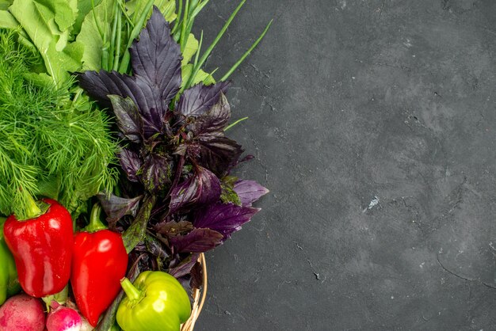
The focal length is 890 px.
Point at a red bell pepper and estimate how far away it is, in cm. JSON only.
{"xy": [97, 268], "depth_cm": 89.6}
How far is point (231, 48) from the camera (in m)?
1.05
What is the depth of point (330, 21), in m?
1.05
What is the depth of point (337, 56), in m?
1.05
